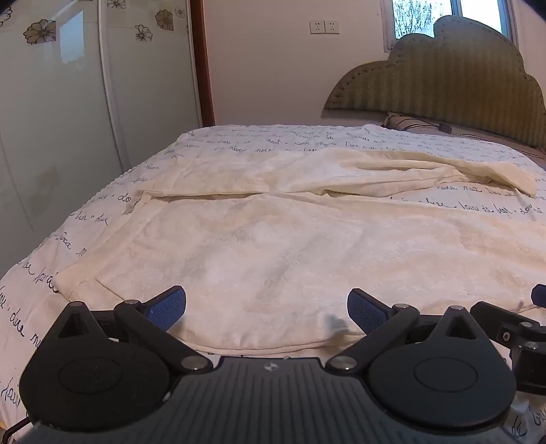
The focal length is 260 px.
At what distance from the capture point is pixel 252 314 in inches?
7.23

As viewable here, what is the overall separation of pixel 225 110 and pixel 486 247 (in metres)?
1.664

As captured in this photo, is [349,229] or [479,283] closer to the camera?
[479,283]

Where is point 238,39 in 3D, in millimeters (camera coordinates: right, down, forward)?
(-198, -1214, 1287)

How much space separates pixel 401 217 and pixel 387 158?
0.728ft

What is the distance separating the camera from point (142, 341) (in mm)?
71

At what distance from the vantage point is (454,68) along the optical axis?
1.047 m

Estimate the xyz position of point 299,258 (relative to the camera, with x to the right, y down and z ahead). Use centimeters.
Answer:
(2.8, 2.6, 24.1)

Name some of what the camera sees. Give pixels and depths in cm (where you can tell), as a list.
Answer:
- glass sliding door (68, 120)
- pillow (406, 123): 110.2 cm
- green padded headboard (444, 75): 109.4 cm

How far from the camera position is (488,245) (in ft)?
0.764

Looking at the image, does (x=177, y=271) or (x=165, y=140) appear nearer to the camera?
(x=177, y=271)

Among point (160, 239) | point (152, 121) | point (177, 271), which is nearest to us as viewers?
point (177, 271)

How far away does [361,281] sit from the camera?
211 mm

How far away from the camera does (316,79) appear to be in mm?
1351

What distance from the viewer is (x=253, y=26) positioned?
122.7cm

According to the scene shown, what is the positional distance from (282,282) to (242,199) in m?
0.145

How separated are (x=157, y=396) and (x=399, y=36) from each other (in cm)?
182.2

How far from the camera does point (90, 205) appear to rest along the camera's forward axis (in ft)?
1.173
